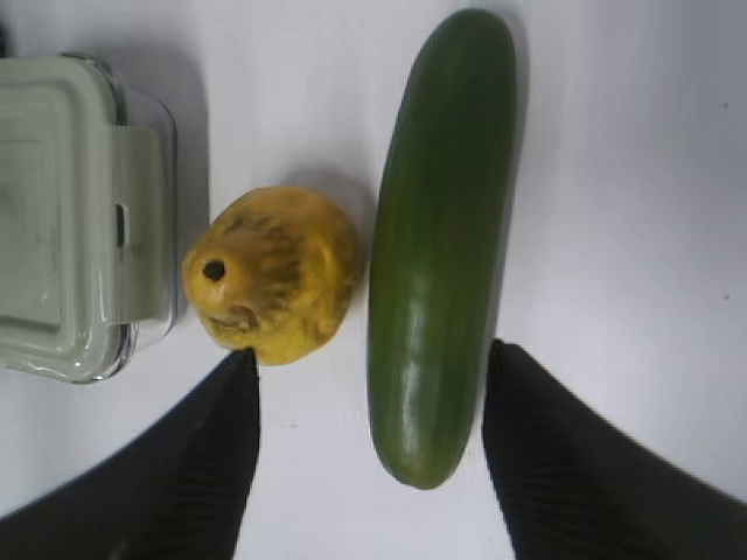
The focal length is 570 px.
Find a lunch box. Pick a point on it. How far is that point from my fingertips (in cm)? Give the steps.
Where the fingertips would meet: pixel (370, 378), depth ~ 12.1 cm
Lunch box: pixel (70, 210), depth ~ 23.9 cm
Ahead = object depth - fingertip depth = 23.9 - 12.1 = 11.8 cm
Right of the fingertips ~ -12.5 cm
Down from the fingertips ~ -4.5 cm
Distance = sqrt(ahead**2 + right**2 + down**2) = sqrt(11.8**2 + (-12.5)**2 + (-4.5)**2) = 17.8 cm
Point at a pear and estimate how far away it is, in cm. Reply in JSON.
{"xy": [274, 274], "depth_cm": 19.4}
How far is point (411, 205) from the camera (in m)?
0.200
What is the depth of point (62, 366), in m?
0.252
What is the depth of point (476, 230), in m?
0.200
